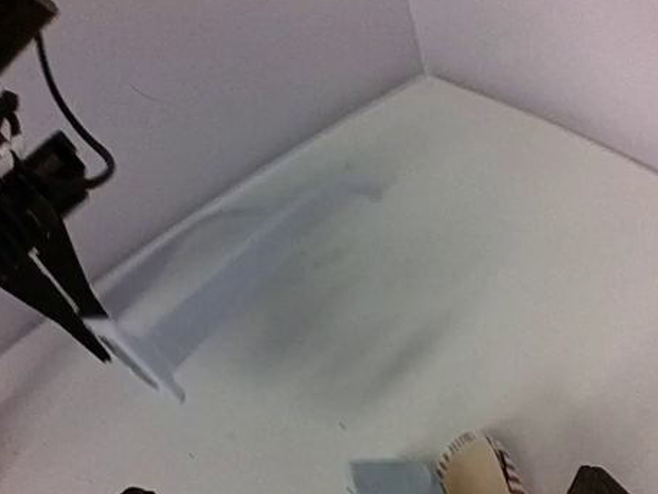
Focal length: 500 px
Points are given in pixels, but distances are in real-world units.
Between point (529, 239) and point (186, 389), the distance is 32 centimeters.
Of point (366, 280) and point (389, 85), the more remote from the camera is point (389, 85).
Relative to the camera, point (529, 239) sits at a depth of 40 centimeters.
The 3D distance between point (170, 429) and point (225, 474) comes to 7 centimeters.
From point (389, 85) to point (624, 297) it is 47 centimeters.
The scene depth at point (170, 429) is 37 centimeters.
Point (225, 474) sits 33 centimeters from the camera.
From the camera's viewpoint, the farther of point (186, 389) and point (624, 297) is point (186, 389).
